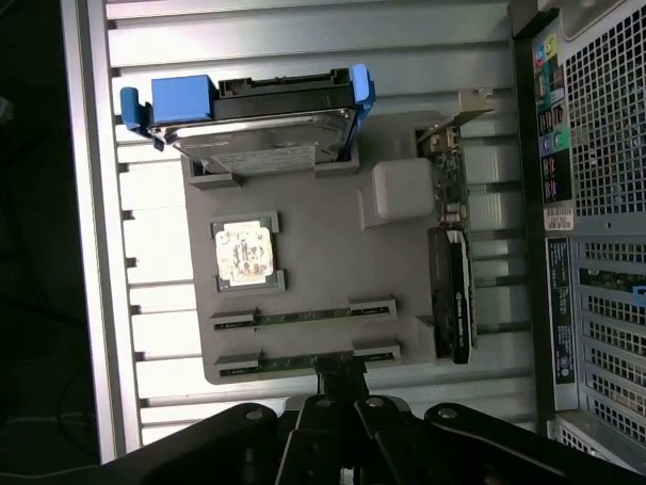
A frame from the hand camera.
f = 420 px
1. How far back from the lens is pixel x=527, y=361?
Roughly 0.352 metres from the viewpoint.
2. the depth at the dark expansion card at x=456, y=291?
Its depth is about 0.272 metres.
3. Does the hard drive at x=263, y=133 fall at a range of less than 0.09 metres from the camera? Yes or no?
No
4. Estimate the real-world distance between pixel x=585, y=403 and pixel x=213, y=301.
Looks like 0.309 metres.
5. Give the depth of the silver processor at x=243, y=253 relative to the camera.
Roughly 0.328 metres.
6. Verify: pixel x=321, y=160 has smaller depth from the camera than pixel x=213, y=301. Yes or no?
Yes
